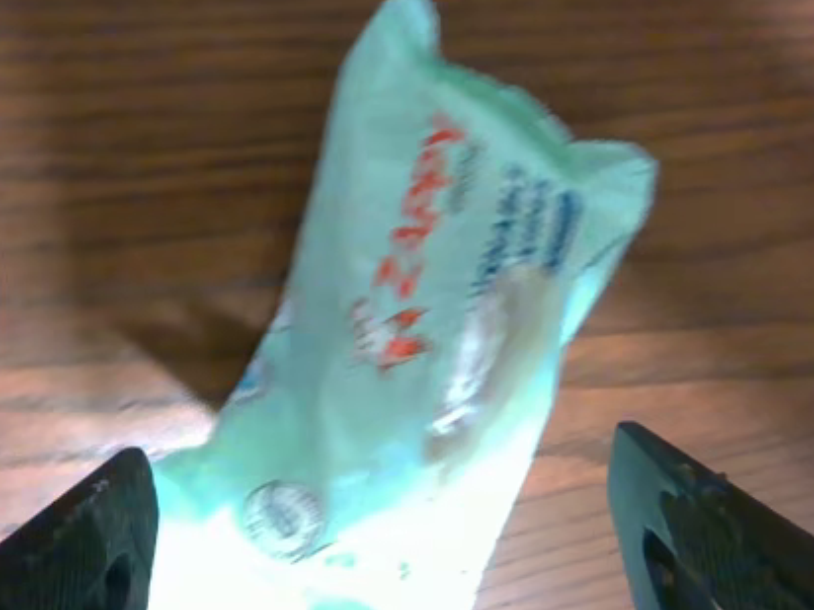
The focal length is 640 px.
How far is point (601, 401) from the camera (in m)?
0.16
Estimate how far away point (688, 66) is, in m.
0.16
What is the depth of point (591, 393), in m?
0.16
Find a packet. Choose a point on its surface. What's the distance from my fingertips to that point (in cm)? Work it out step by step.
Where the fingertips would meet: at (362, 494), depth: about 9.5 cm
Packet: at (336, 502), depth: about 10.9 cm
Ahead = object depth - fingertip depth = 10.9 - 9.5 = 1.4 cm
Right of the fingertips: about -0.4 cm
Down from the fingertips: about 0.6 cm
Straight-line distance = sqrt(ahead^2 + right^2 + down^2) = sqrt(1.4^2 + (-0.4)^2 + 0.6^2) = 1.6 cm
